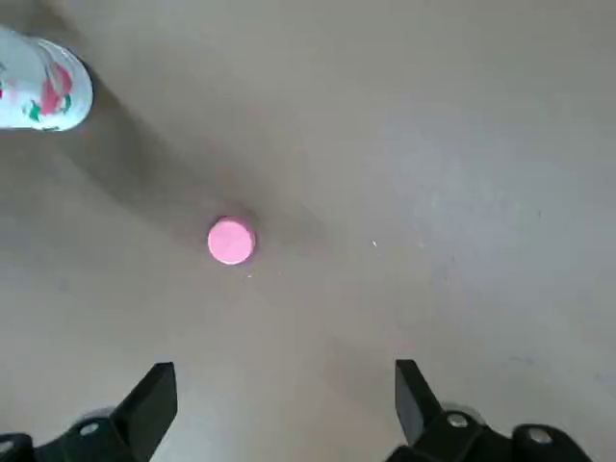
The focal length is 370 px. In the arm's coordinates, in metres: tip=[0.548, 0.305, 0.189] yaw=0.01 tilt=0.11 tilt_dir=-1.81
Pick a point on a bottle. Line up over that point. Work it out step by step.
Bottle: pixel (45, 84)
Spot straight below the gripper: (305, 248)
Offset right in the image ≈ -0.173 m
Offset up in the image ≈ 0.132 m
Image right, in the arm's axes = (cos(yaw), sin(yaw)) = (cos(0.01), sin(0.01)) = (1.000, 0.010)
Image up, in the arm's axes = (-sin(yaw), cos(yaw)) = (-0.010, 1.000)
Move = offset right × image right + offset up × image up = -0.173 × (1.000, 0.010) + 0.132 × (-0.010, 1.000) = (-0.174, 0.130) m
New position = tip + move = (0.548, 0.305) + (-0.174, 0.130) = (0.374, 0.435) m
Length of the move = √((-0.174)² + 0.130²) = 0.217 m
Lined up before the move (within 0.02 m)? 0.217 ≥ 0.02, so no
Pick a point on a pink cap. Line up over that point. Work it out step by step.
Pink cap: pixel (232, 240)
Spot straight below the gripper: (305, 248)
Offset right in the image ≈ -0.063 m
Offset up in the image ≈ 0.012 m
Image right, in the arm's axes = (cos(yaw), sin(yaw)) = (cos(0.01), sin(0.01)) = (1.000, 0.010)
Image up, in the arm's axes = (-sin(yaw), cos(yaw)) = (-0.010, 1.000)
Move = offset right × image right + offset up × image up = -0.063 × (1.000, 0.010) + 0.012 × (-0.010, 1.000) = (-0.063, 0.011) m
New position = tip + move = (0.548, 0.305) + (-0.063, 0.011) = (0.485, 0.316) m
Length of the move = √((-0.063)² + 0.011²) = 0.064 m
Lined up before the move (within 0.02 m)? 0.064 ≥ 0.02, so no
